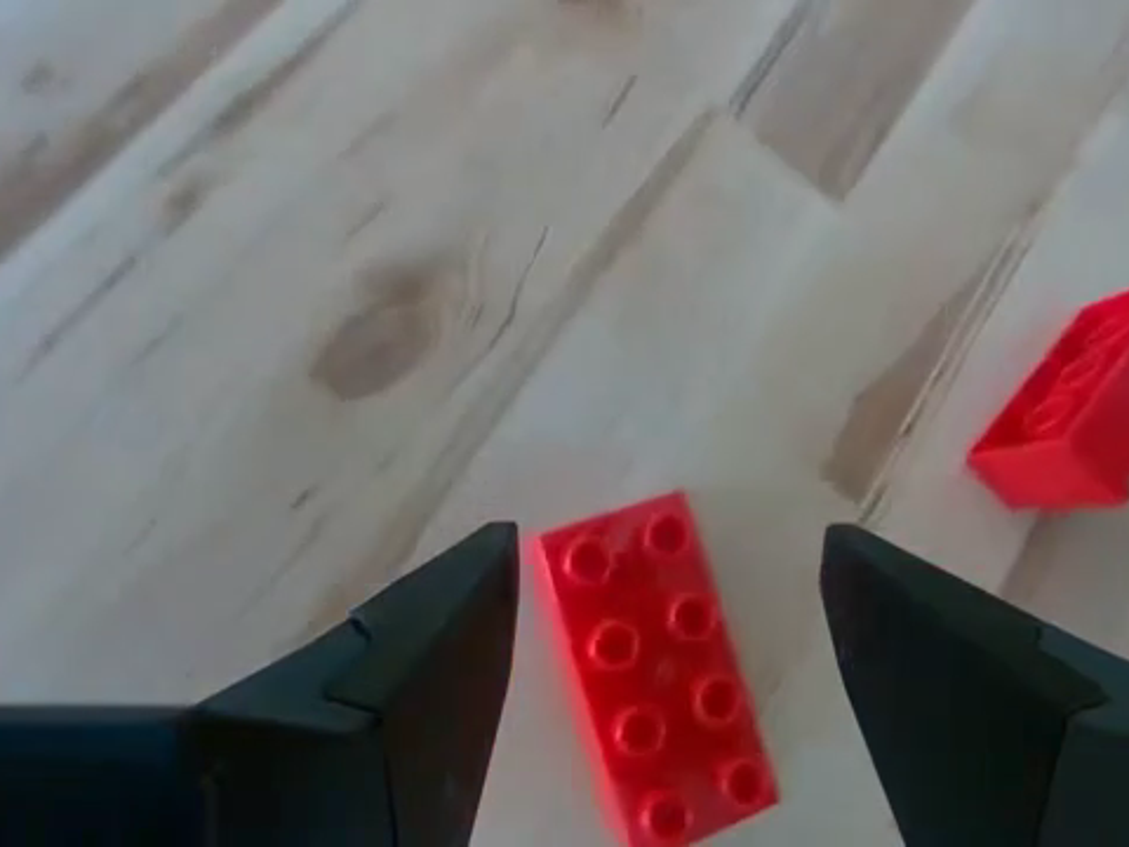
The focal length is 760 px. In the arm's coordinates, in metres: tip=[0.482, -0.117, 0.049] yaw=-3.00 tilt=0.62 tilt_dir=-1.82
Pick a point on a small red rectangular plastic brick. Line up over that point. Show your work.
Small red rectangular plastic brick: at (657, 667)
Spot straight below the gripper: (619, 573)
Error right in the picture ≈ 0.008 m
Error up in the picture ≈ -0.017 m
Picture right, in the arm's axes = (cos(yaw), sin(yaw)) = (cos(-3.00), sin(-3.00)) = (-0.990, -0.141)
Picture up, in the arm's axes = (-sin(yaw), cos(yaw)) = (0.141, -0.990)
Move = error right · picture right + error up · picture up = 0.008 · (-0.990, -0.141) + (-0.017) · (0.141, -0.990) = (-0.010, 0.016) m
Goal = tip + move = (0.482, -0.117) + (-0.010, 0.016) = (0.472, -0.101) m
Distance to move = √((-0.010)² + 0.016²) = 0.019 m
Lined up before the move (within 0.02 m)? 0.019 < 0.02, so yes
